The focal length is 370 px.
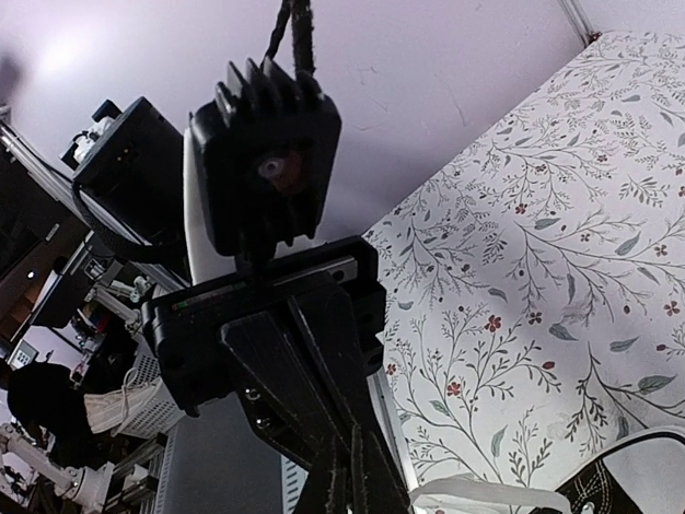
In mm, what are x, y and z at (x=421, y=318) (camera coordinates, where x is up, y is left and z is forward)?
(-73, -94, 432)

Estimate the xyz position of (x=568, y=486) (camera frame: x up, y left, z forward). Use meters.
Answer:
(-0.150, -0.148, 0.181)

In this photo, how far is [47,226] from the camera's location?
0.735 m

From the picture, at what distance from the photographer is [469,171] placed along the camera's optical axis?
56.5cm

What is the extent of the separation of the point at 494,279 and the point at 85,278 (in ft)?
3.216

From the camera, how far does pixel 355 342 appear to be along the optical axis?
122mm

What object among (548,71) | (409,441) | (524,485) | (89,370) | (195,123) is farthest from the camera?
(89,370)

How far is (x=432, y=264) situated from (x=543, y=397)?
9.81 inches

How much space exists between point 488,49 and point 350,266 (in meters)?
0.664

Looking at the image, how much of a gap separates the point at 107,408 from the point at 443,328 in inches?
27.47

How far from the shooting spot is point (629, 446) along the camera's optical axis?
0.162m

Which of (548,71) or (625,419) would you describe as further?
(548,71)

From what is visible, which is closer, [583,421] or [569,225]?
[583,421]

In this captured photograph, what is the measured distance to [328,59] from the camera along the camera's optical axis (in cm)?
59.0

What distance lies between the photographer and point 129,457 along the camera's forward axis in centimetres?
71.0

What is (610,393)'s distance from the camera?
22.2 cm

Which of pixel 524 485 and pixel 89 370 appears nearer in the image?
pixel 524 485

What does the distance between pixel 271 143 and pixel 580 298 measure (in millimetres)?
323

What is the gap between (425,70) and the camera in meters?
0.619

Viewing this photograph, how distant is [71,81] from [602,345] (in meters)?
0.878

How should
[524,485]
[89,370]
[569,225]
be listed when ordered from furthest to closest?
[89,370], [569,225], [524,485]

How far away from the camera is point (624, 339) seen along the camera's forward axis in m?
0.239

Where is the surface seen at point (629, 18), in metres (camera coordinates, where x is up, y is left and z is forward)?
(0.443, -0.532, 0.447)
